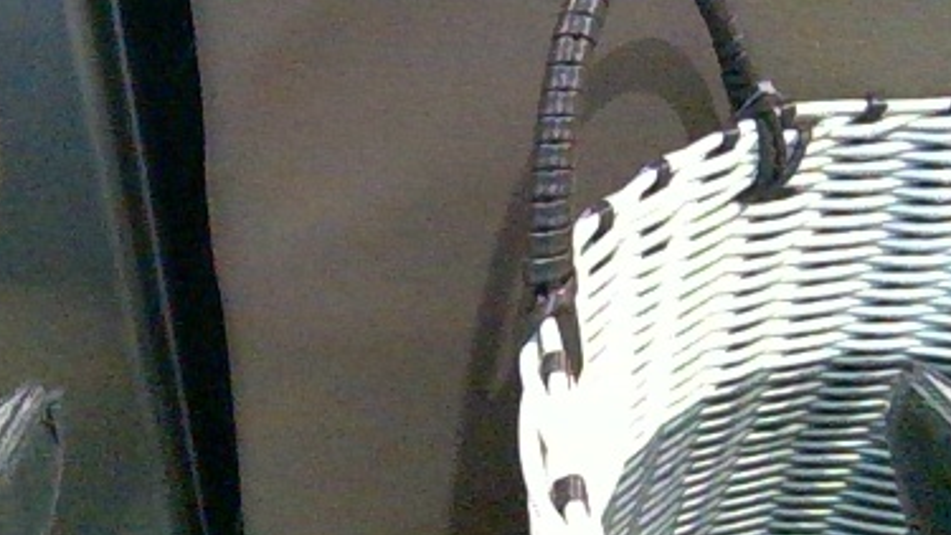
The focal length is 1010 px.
[request] In the direction the gripper is pointing, how far off is the basket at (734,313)?
[reply] about 227 mm
[request] The basket sits on which side of the fingers, left or right?
[reply] right
